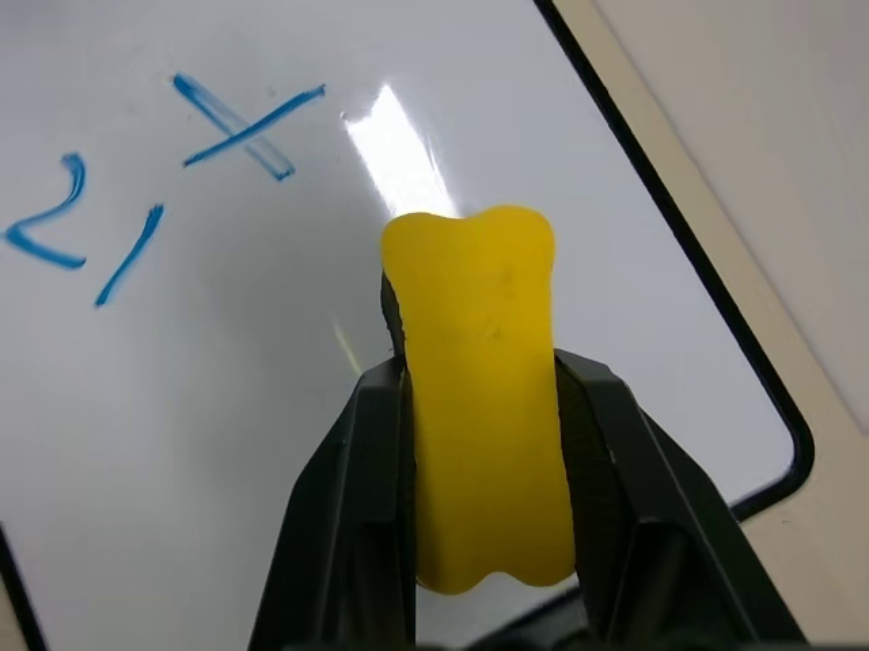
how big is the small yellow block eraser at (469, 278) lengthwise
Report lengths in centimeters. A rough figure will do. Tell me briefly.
Probably 6 cm.
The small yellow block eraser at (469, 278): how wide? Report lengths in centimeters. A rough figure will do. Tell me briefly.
That'd be about 2 cm.
